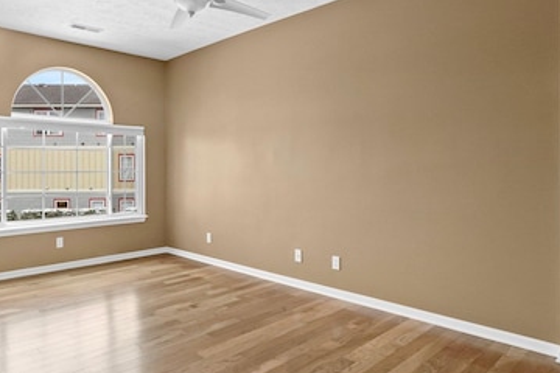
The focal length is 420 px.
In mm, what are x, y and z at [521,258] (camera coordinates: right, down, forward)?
(1646, 503, 3242)

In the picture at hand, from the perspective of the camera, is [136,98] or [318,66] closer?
[318,66]

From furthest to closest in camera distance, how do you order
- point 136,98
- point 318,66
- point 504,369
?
point 136,98
point 318,66
point 504,369

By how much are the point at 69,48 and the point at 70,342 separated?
362 cm

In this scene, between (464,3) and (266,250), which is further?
(266,250)

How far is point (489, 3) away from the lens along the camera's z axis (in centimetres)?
333

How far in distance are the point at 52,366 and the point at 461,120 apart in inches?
134

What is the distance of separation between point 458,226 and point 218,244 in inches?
111

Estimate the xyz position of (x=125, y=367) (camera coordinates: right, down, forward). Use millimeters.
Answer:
(-990, 1148, 2525)

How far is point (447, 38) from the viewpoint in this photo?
11.5 ft

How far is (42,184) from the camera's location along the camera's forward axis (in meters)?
4.81

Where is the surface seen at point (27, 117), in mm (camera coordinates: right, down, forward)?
(-2904, -795, 4356)

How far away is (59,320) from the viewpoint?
3.19 m

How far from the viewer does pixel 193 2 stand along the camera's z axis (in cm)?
291

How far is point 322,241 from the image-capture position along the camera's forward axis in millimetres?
4312

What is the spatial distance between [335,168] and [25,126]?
3.46 metres

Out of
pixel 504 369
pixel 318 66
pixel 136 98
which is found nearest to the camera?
pixel 504 369

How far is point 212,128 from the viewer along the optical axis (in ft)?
17.5

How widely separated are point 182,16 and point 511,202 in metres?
2.84

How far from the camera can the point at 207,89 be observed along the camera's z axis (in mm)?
5360

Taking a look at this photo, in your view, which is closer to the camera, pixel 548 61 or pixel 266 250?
pixel 548 61

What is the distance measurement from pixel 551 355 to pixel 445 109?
1847 mm

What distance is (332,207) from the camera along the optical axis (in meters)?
4.24
